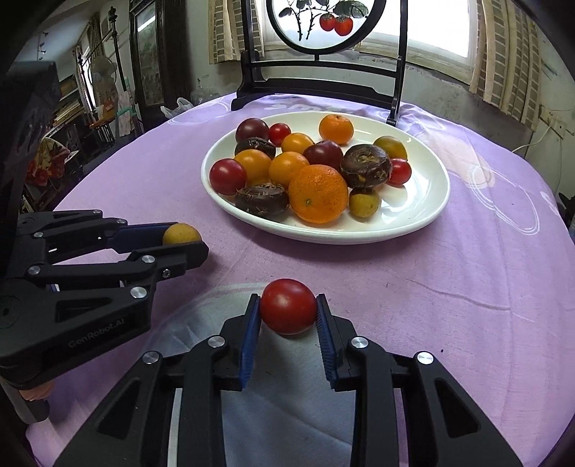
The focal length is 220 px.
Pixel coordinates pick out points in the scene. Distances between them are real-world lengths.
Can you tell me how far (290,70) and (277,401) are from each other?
1.26 metres

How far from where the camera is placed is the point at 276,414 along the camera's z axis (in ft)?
0.32

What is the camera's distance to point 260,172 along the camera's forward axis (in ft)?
0.62

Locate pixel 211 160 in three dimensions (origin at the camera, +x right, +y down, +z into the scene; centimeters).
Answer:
(-8.0, -8.7, 20.9)

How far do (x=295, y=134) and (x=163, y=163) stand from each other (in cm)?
19.8

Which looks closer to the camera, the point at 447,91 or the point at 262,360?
the point at 262,360

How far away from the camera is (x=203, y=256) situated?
139mm

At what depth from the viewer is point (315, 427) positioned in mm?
90

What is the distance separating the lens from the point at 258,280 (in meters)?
0.15

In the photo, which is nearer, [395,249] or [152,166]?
[395,249]

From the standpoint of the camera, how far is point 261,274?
15.5 centimetres

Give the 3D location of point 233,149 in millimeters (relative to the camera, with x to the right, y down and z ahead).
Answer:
(-67, -115, 245)

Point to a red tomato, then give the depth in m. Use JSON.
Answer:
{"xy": [288, 313], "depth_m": 0.108}

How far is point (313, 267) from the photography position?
156mm

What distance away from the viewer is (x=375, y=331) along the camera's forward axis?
12.5 cm

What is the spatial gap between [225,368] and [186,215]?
0.17 metres

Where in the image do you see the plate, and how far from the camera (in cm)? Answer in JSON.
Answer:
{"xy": [424, 216], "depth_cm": 14.2}

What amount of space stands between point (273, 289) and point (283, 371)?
50 millimetres

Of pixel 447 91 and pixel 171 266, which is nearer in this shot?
pixel 171 266
